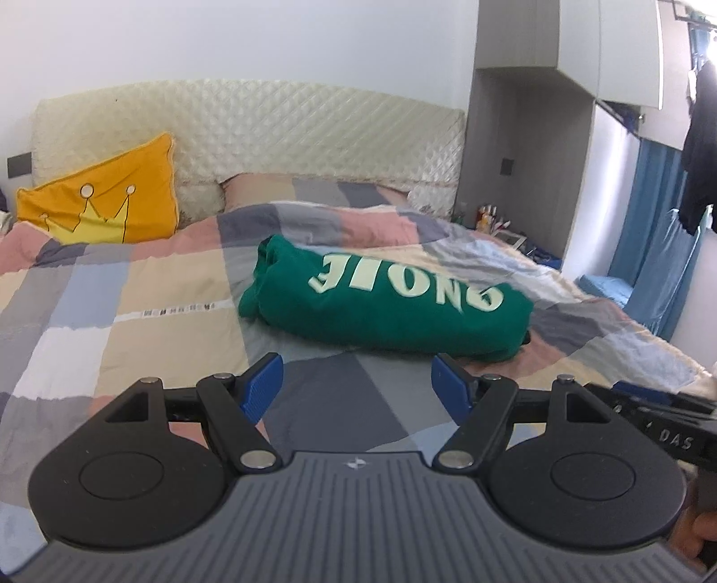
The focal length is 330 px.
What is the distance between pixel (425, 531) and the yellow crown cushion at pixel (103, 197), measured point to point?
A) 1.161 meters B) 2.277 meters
A

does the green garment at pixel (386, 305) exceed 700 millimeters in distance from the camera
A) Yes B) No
B

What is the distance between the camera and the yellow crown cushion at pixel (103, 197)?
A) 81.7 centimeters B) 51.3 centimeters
A

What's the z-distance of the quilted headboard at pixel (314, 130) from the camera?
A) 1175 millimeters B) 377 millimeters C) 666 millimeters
A

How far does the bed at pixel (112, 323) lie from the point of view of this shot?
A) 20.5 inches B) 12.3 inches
A

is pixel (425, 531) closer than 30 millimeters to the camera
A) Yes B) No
B

